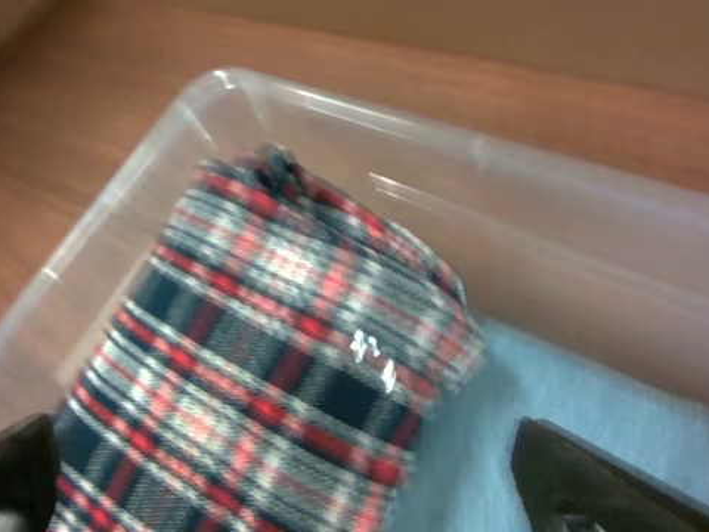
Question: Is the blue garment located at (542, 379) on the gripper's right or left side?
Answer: right

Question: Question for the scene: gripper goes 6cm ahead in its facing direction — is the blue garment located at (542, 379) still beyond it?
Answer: yes

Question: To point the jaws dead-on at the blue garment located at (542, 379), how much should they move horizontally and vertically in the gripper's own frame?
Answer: right 11.4cm, down 6.9cm

